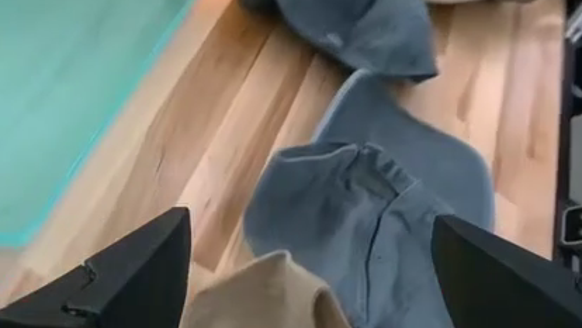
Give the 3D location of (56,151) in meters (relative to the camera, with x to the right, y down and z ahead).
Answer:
(-0.152, -0.008, 0.292)

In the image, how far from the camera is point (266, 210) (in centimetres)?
31.8

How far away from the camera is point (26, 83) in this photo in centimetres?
29.8

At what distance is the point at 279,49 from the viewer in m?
0.40

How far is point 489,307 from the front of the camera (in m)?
0.09

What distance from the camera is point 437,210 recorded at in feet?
1.22

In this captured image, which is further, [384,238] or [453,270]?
[384,238]

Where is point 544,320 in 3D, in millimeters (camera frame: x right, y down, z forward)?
(40, 24, 71)

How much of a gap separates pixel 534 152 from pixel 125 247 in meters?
0.54

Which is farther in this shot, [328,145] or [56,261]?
[328,145]

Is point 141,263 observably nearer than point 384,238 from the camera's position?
Yes

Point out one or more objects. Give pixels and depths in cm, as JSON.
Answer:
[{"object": "blue-grey hat", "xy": [376, 217], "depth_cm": 37.0}]

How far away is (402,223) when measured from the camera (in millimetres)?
377

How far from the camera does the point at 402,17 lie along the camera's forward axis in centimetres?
40.0

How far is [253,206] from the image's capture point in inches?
12.19

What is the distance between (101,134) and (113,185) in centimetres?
3.7

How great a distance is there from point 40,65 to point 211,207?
0.498ft

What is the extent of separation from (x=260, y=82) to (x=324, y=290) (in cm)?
19.2
